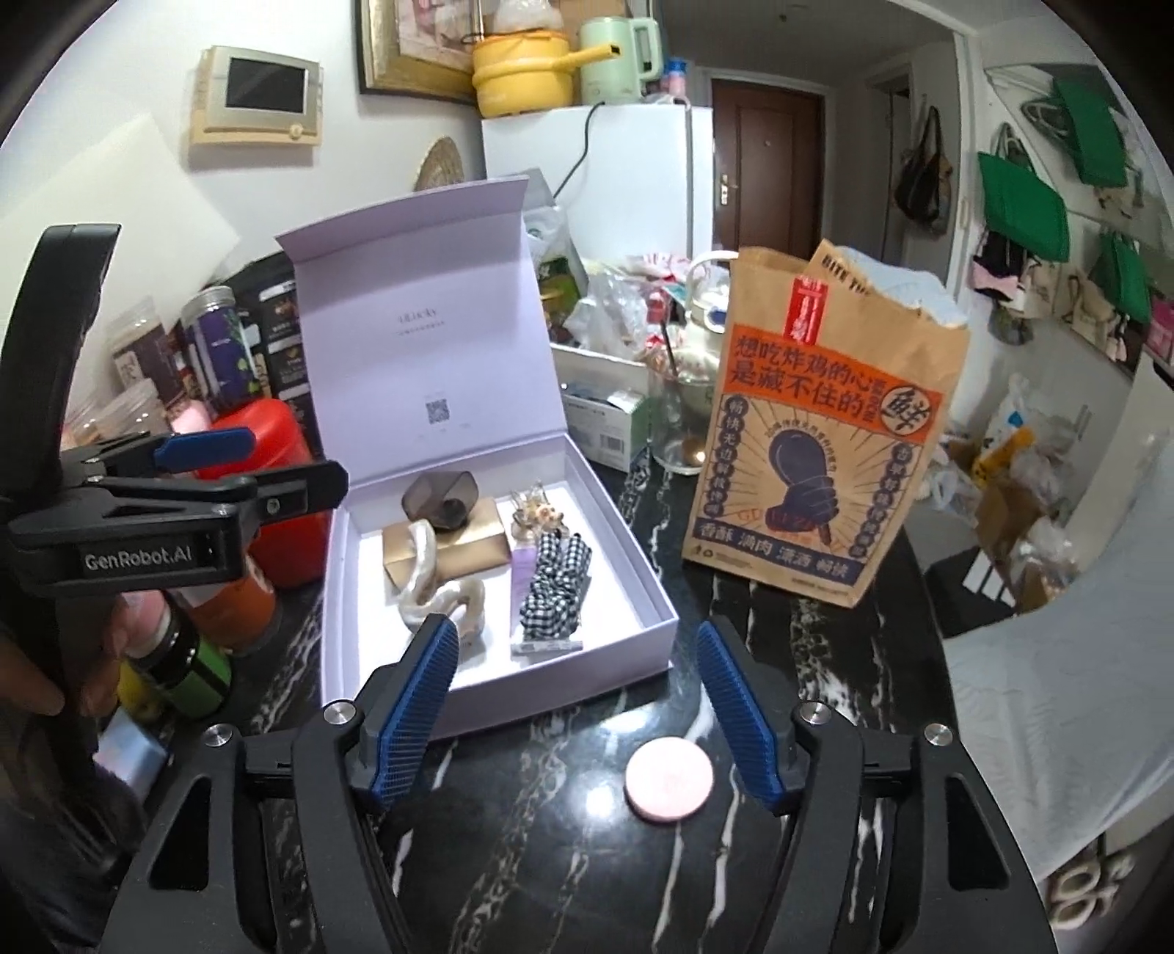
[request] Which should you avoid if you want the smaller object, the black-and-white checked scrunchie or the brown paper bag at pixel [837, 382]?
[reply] The brown paper bag
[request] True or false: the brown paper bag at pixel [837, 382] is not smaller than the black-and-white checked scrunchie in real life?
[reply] True
